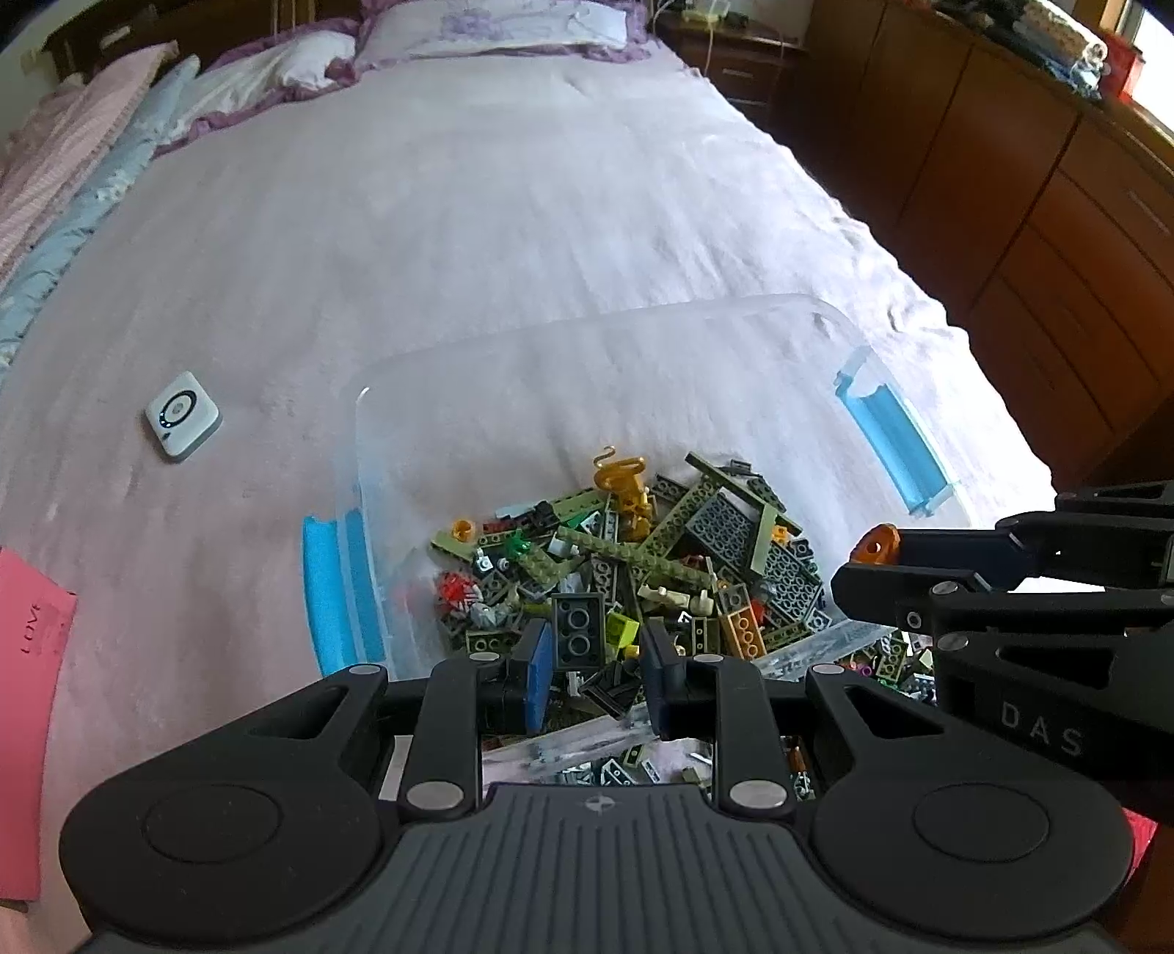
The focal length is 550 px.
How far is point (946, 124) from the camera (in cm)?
97.8
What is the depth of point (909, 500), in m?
0.271
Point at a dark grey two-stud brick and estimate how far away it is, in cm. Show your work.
Location: (579, 632)
Opposite edges: (577, 594), (578, 672)
Span in the image = sqrt((578 - 577)^2 + (672 - 594)^2) = 78 px
True span ≈ 2.3 cm
Depth = focal length * true span / span in the image = 550 * 2.3 / 78 = 16.2 cm
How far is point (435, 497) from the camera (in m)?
0.370
